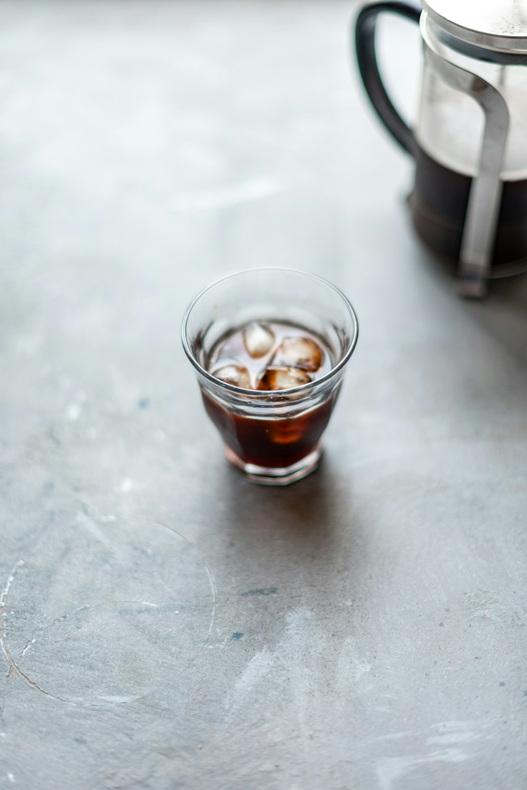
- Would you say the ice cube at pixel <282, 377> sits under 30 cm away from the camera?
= nope
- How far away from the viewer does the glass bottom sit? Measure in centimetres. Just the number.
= 57.7
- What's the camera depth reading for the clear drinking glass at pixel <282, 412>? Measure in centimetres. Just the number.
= 53.5
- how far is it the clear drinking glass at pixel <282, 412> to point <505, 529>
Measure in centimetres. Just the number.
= 12.6
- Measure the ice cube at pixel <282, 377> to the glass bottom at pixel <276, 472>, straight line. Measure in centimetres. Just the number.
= 5.1
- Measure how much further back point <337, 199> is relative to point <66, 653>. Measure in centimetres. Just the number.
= 20.1
